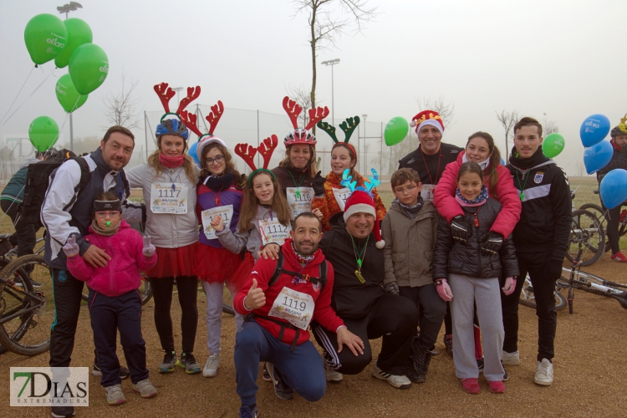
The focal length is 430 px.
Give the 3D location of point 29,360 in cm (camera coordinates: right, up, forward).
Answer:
(-254, -136, 388)

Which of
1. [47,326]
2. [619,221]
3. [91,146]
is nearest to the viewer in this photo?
[47,326]

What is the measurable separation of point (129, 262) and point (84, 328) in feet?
6.43

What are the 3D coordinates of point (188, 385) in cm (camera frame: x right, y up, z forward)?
(-100, -141, 346)

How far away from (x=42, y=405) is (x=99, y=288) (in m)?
0.98

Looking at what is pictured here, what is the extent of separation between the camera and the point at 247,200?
363 cm

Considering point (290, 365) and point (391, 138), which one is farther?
point (391, 138)

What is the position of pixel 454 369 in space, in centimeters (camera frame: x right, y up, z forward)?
(122, -139, 376)

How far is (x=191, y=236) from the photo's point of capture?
3654 millimetres

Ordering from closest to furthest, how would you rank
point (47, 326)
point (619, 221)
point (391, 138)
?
point (47, 326) → point (619, 221) → point (391, 138)

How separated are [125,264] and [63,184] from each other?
2.30 ft

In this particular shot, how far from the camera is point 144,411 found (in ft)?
10.1

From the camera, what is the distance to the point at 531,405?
3.17 m

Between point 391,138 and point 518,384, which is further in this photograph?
point 391,138

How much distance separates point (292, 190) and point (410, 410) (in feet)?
6.46

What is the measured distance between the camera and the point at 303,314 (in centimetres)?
310

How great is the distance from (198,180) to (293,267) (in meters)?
1.24

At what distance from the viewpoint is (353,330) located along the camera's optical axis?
10.9ft

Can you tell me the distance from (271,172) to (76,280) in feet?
5.48

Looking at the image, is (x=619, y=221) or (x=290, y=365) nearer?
(x=290, y=365)

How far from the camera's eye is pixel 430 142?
13.6 ft

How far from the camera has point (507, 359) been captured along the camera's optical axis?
3832 millimetres

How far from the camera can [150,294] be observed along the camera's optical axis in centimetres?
528
